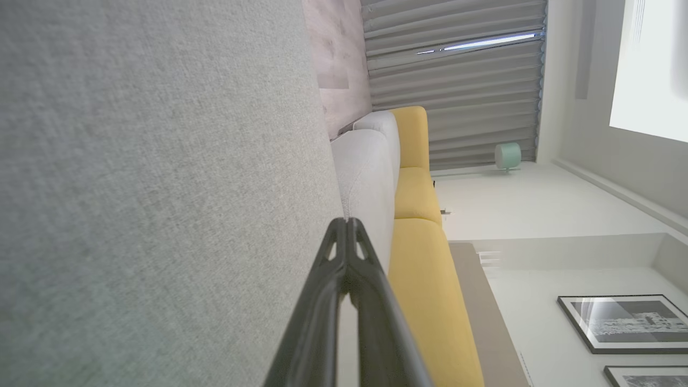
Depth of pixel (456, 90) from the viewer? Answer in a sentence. By my estimate, pixel (456, 90) is 3.23 m from the camera.
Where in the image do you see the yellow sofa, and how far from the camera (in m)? (424, 258), 1.32 m
